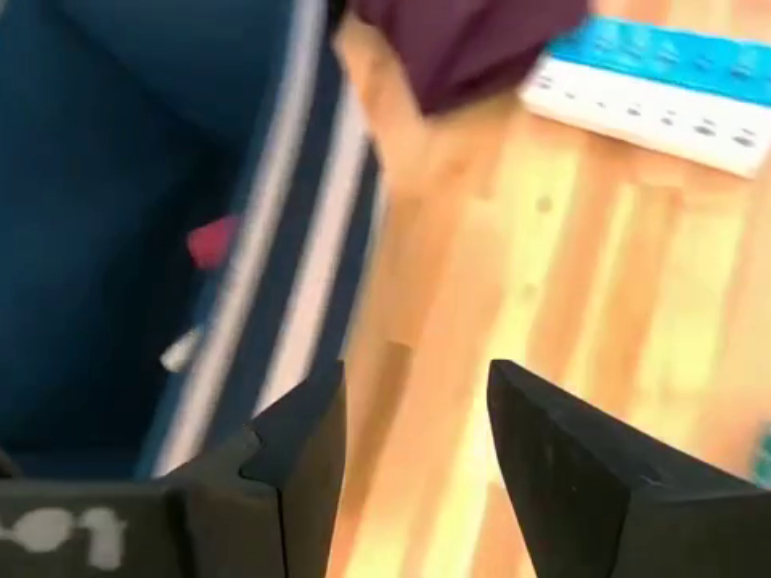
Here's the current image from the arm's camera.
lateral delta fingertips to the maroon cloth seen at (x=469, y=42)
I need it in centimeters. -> right: 7 cm
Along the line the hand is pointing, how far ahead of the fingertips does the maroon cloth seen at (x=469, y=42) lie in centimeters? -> 42 cm
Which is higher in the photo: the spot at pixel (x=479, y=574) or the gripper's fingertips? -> the gripper's fingertips
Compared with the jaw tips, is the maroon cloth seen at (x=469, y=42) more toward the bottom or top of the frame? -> top
